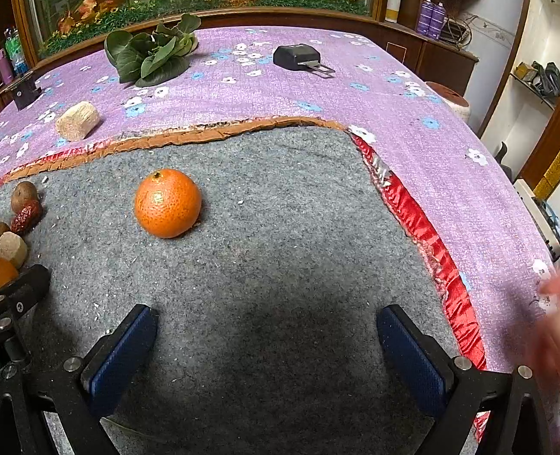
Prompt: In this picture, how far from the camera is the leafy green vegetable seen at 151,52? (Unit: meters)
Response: About 0.270m.

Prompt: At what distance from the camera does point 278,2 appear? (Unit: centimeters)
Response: Roughly 89.0cm from the viewpoint.

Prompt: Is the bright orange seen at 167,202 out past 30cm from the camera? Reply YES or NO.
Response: NO

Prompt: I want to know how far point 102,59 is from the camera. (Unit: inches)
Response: Its depth is about 15.4in.

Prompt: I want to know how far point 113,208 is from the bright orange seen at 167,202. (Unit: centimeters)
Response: Roughly 5.6cm.

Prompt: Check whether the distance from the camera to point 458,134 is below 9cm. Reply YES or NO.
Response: NO

